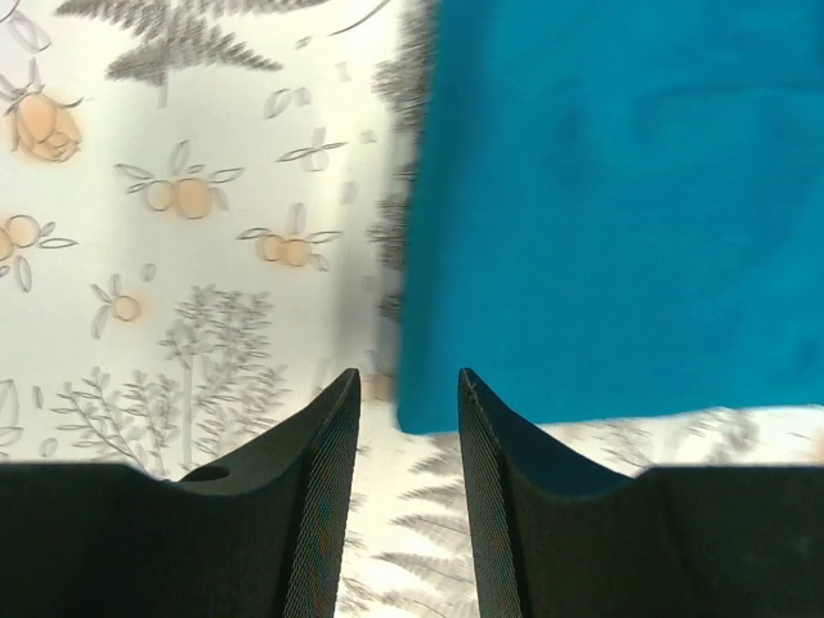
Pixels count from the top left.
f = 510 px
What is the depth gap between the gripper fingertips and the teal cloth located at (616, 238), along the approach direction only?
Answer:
~2.5 in.
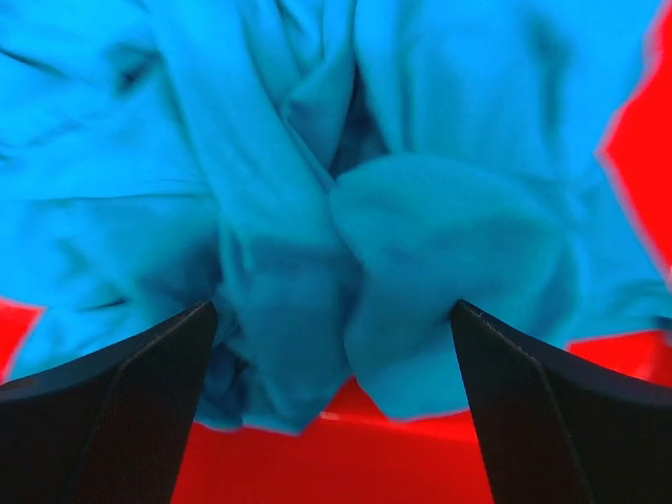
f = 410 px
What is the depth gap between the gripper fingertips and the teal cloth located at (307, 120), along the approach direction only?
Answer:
~1.6 in.
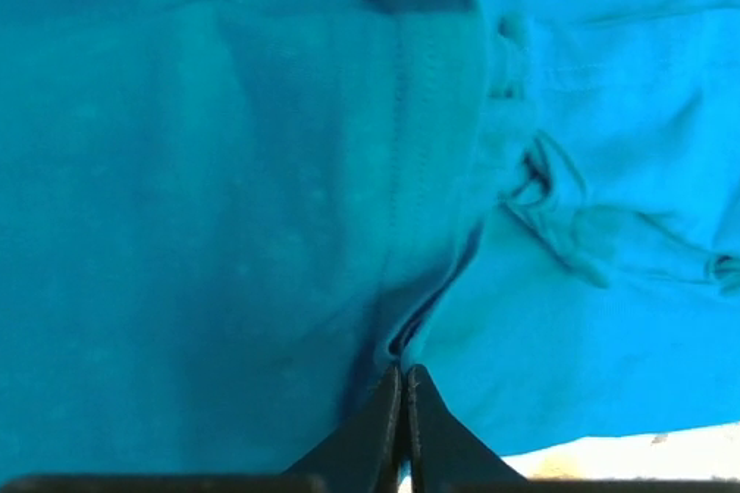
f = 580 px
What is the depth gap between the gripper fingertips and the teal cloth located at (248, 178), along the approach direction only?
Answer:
~1.2 in.
